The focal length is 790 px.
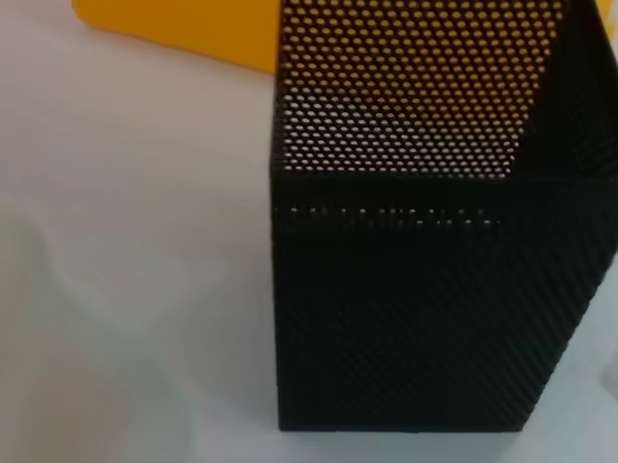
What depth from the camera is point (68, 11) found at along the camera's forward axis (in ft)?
1.153

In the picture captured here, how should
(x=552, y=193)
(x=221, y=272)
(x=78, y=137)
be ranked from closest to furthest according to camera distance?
(x=552, y=193)
(x=221, y=272)
(x=78, y=137)

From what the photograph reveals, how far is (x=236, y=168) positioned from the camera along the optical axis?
0.294 m

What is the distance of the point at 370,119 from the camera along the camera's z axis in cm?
22.4

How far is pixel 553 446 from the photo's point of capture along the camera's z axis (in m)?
0.227

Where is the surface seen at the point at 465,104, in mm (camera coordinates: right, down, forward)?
(43, -35, 220)

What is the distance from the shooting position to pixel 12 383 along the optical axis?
235 mm

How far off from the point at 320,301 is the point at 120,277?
0.351 ft

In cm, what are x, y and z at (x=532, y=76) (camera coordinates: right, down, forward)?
(6.0, -4.1, 21.2)

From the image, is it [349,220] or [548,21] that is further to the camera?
[548,21]

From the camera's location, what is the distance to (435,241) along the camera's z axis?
0.160m

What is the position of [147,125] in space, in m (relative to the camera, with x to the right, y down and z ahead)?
(-0.062, -0.041, 0.308)

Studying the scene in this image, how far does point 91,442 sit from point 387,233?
0.386ft

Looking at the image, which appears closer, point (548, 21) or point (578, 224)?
point (578, 224)

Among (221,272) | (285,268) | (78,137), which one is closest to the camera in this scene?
(285,268)

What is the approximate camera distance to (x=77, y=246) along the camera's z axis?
0.271m

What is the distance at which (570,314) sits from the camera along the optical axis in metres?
0.181

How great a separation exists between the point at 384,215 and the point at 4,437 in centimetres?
13.6

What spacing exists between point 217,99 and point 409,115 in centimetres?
11.6

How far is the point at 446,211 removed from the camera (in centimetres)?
15.3

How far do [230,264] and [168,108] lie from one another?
81 mm

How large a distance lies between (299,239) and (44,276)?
0.132m

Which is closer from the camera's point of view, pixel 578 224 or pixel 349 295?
pixel 578 224
